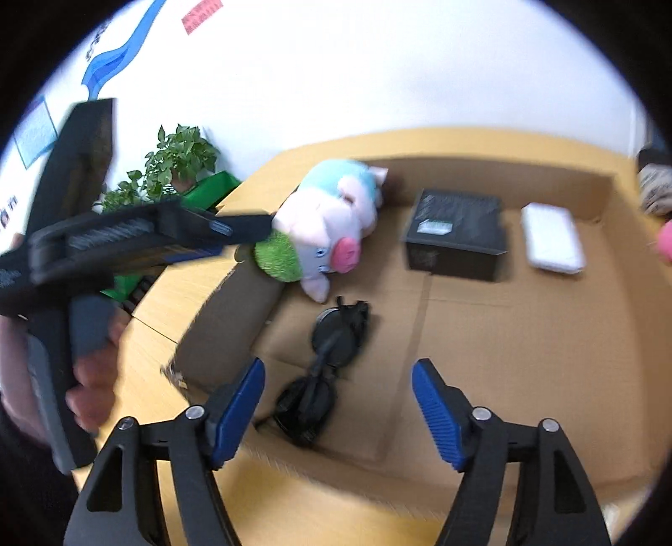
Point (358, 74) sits 0.581 m from the camera.
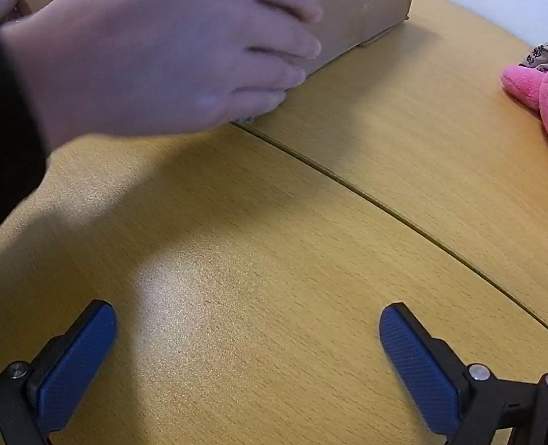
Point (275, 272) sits 0.131 m from the camera.
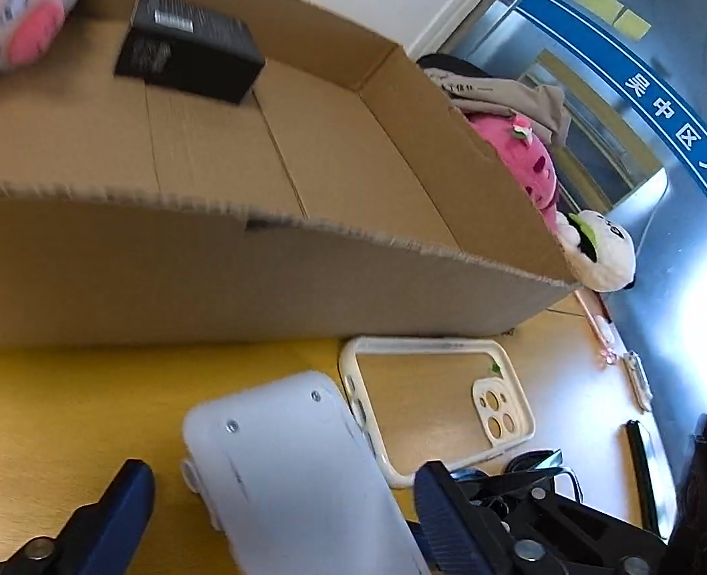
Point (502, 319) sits 0.268 m from the camera.
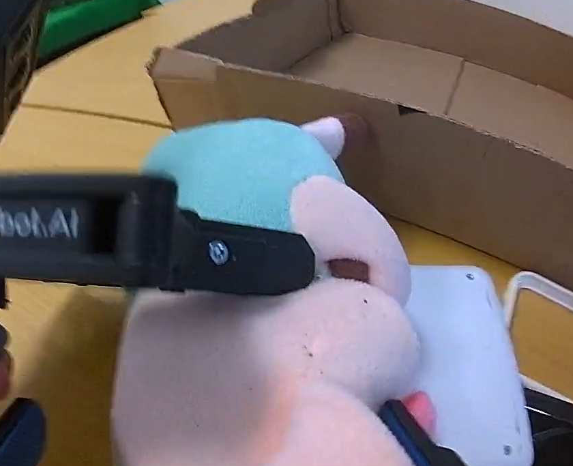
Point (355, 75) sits 0.420 m from the camera.
